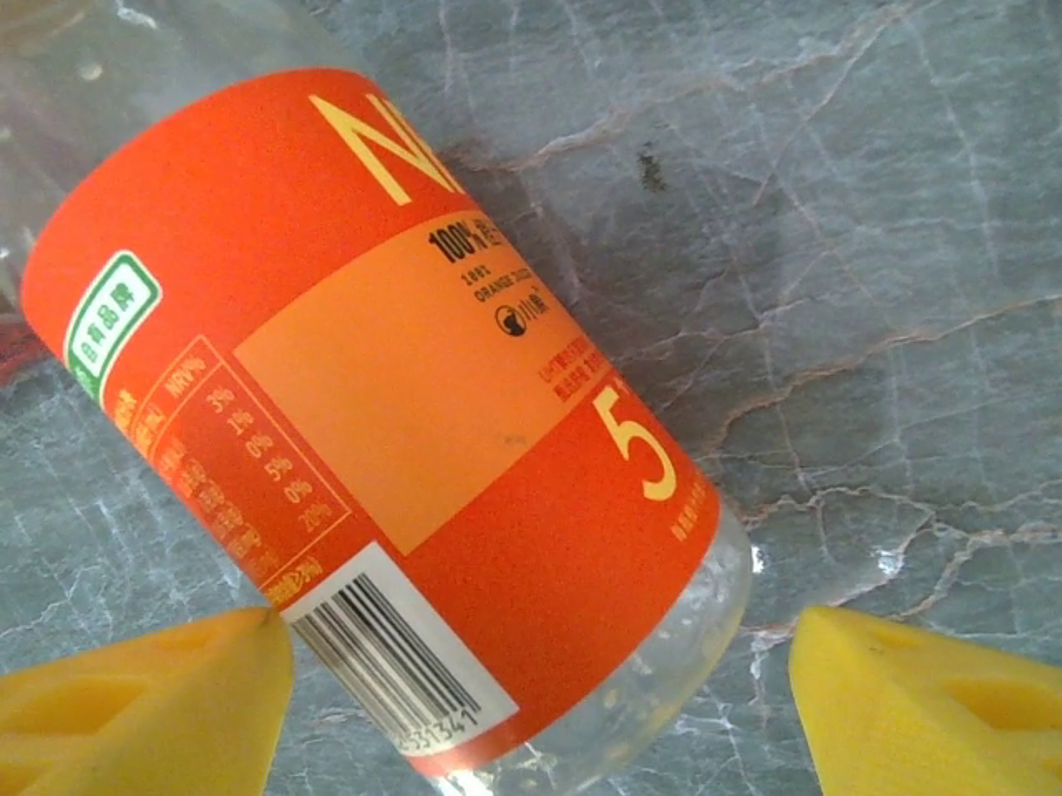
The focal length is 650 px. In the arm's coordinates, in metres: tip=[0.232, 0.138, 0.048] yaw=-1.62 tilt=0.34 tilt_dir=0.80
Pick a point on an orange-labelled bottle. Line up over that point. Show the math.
Orange-labelled bottle: pixel (399, 415)
Going straight down, the gripper lands at: (540, 636)
Gap right in the image ≈ -0.012 m
Gap up in the image ≈ 0.036 m
Image right, in the arm's axes = (cos(yaw), sin(yaw)) = (cos(-1.62), sin(-1.62)) = (-0.049, -0.999)
Image up, in the arm's axes = (-sin(yaw), cos(yaw)) = (0.999, -0.049)
Move = gap right * image right + gap up * image up = -0.012 * (-0.049, -0.999) + 0.036 * (0.999, -0.049) = (0.037, 0.010) m
New position = tip + move = (0.232, 0.138) + (0.037, 0.010) = (0.269, 0.148) m
Length of the move = sqrt(0.037^2 + 0.010^2) = 0.038 m
Lined up already (within 0.02 m)? 0.038 >= 0.02, so no
